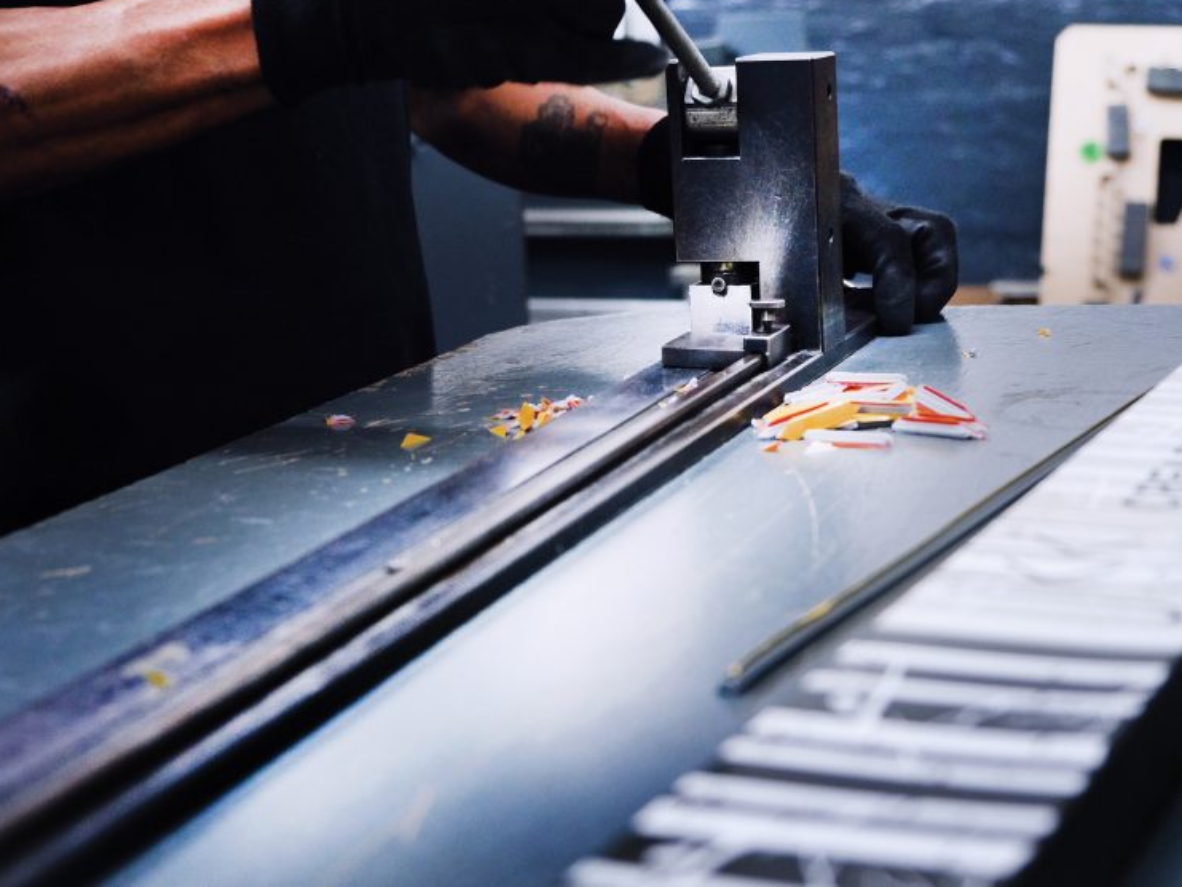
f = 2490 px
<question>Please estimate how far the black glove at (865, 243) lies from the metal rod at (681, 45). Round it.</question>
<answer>approx. 18 cm</answer>
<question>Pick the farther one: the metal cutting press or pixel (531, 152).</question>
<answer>pixel (531, 152)</answer>
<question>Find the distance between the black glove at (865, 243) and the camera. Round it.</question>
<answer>approx. 128 cm</answer>
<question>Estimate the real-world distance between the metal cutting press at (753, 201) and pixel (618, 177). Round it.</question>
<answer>approx. 22 cm</answer>
